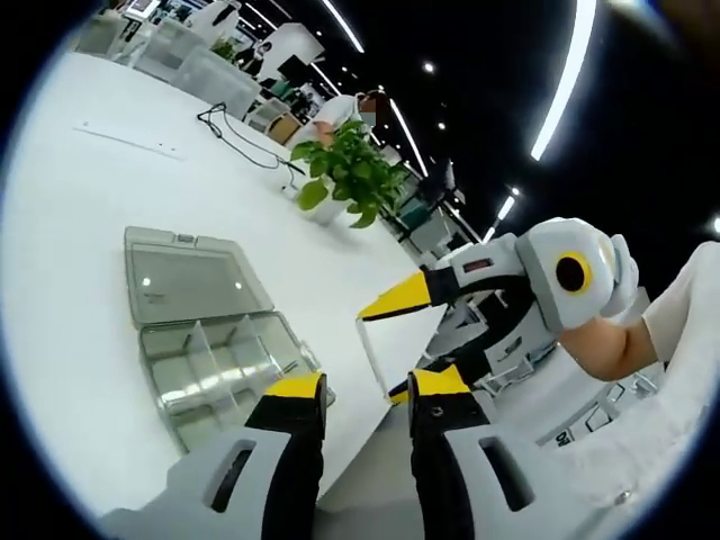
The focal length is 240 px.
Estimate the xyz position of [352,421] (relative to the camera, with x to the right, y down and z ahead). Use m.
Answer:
(-0.016, 0.199, 0.263)

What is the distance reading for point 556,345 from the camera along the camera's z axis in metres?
2.012

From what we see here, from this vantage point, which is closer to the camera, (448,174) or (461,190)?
(448,174)

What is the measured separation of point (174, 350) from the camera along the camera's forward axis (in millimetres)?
148

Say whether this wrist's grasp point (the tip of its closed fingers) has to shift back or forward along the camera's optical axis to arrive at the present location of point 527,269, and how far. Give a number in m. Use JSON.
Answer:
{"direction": "forward", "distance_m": 0.028}

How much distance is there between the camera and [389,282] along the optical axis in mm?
855

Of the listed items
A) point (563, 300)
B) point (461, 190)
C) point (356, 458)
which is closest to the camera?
point (563, 300)

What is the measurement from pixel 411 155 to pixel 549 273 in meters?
5.938

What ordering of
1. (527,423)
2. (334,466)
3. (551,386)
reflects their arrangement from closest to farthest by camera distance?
(334,466)
(527,423)
(551,386)

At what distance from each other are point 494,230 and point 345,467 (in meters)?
5.972

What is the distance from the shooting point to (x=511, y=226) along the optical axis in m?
4.555

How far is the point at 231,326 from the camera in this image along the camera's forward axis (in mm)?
197

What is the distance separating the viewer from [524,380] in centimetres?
193.5

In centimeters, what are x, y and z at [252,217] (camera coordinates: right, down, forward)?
(-21.9, -9.9, 41.7)

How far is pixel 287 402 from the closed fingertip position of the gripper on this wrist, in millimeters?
51

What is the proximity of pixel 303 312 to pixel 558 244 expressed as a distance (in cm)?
33.8

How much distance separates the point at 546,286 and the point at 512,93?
344.4 centimetres

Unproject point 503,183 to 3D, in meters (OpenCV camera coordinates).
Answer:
(2.689, -1.645, 3.839)

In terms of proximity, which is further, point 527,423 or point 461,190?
point 461,190

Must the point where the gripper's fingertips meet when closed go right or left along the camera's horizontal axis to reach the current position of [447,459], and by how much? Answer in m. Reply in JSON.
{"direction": "right", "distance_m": 0.020}

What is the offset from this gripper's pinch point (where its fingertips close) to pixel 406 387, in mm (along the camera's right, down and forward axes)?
(22, 15, 16)

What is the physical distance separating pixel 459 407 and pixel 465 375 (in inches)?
2.56

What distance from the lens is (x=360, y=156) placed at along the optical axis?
60.7cm

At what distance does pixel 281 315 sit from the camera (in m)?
0.246

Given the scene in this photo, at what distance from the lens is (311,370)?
224mm

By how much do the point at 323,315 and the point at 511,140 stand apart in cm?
391.1
